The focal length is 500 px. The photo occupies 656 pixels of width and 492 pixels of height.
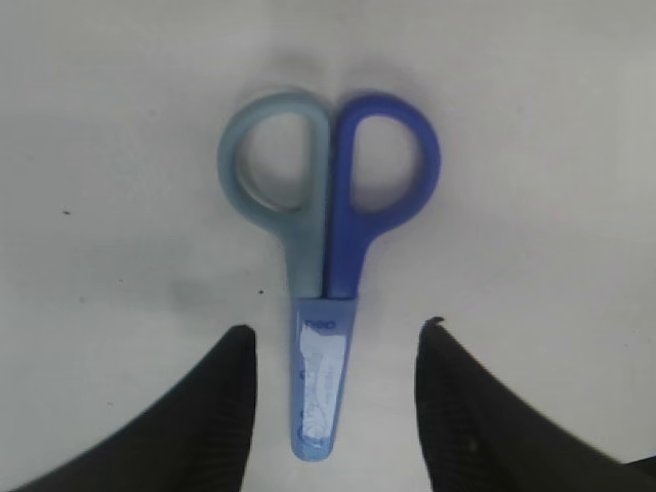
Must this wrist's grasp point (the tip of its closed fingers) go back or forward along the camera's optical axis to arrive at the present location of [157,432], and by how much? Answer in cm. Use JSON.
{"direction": "back", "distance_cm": 4.5}

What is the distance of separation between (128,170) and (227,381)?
62 millimetres

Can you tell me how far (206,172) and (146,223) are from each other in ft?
0.074

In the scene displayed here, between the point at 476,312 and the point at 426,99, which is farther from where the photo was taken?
the point at 476,312

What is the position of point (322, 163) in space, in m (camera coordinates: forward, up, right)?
(0.121, 0.016, -0.002)

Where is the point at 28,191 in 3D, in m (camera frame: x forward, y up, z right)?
(0.127, 0.010, -0.075)

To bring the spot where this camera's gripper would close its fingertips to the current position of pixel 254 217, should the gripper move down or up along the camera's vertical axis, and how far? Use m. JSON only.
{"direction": "up", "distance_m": 0.035}

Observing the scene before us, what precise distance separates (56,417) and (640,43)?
19.5cm

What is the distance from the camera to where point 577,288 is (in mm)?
145

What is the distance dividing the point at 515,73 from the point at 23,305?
0.144m

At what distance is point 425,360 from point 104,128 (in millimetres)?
91

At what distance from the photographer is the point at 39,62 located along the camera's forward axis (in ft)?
0.367

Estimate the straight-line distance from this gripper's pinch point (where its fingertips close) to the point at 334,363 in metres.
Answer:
0.027

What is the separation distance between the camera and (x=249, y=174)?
0.408 ft

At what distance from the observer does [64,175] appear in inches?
4.91

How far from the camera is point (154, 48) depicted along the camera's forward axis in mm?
111

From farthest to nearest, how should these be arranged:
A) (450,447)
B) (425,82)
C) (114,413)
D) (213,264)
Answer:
(114,413)
(213,264)
(425,82)
(450,447)

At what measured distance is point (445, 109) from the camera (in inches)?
4.69

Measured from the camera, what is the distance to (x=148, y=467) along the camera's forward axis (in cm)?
6.6

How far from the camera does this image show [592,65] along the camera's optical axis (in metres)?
0.115

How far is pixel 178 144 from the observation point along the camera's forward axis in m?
0.121

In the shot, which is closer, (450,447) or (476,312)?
(450,447)

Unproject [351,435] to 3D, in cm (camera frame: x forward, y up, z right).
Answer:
(17.3, -7.0, 0.8)

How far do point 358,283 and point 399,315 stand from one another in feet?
0.071

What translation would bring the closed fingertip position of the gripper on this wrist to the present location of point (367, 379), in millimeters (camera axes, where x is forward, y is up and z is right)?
(41, -16, 10)

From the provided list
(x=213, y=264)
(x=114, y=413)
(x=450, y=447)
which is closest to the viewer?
(x=450, y=447)
